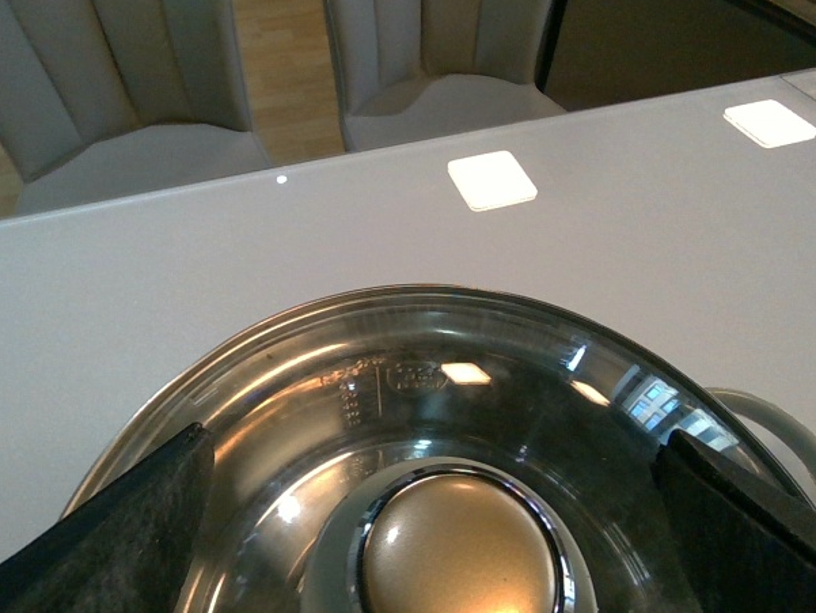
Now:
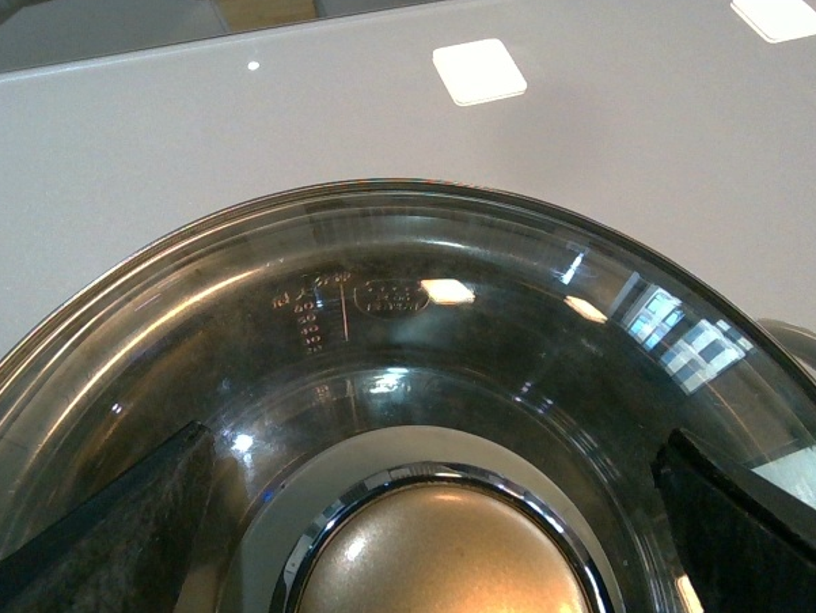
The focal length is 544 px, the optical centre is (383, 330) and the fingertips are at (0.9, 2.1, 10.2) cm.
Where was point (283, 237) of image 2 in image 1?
[333, 329]
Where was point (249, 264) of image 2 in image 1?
[307, 349]
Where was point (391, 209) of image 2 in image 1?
[419, 307]
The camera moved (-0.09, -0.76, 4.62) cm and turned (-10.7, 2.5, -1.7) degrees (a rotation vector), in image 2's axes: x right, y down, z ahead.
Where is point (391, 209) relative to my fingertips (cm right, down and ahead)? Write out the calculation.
In image 1: (419, 307)
Lens distortion: small
Corrected for the turn = (419, 307) rotated by (10.7, -2.5, 1.7) degrees = (398, 204)
Parallax in x = 398 − 391 = 7 px, too small to triangulate
Depth ≈ 18.0 cm
Right of the camera = (x − centre x) × depth ÷ focal length = (391 − 383) × 18.0 ÷ 544 = 0.3 cm
Down from the camera = (y − centre y) × depth ÷ focal length = (209 − 330) × 18.0 ÷ 544 = -4.0 cm
Offset = (right, down, depth) − fingertips = (0.3, -4.0, 18.0) − (0.9, 2.1, 10.2) = (-0.6, -6.1, 7.8) cm
Would closing now pinch that exact spot? no
